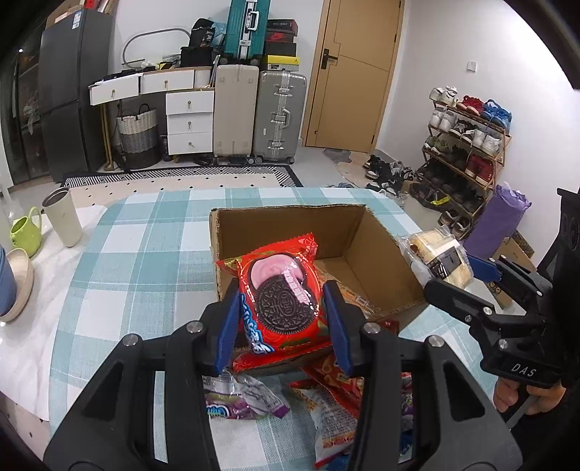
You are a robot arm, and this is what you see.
Measured from the camera, the spot at pixel (455, 203) is 167 cm away.
The distance between the lens and the spot at pixel (320, 236) is 38 cm.
The spot at pixel (156, 142) lies at roughly 196 cm from the camera.
Of the spot at pixel (388, 158) and the spot at pixel (296, 142), the more remote from the camera is the spot at pixel (388, 158).
Depth-wise, of the spot at pixel (372, 111) and the spot at pixel (456, 333), the nearer is the spot at pixel (456, 333).
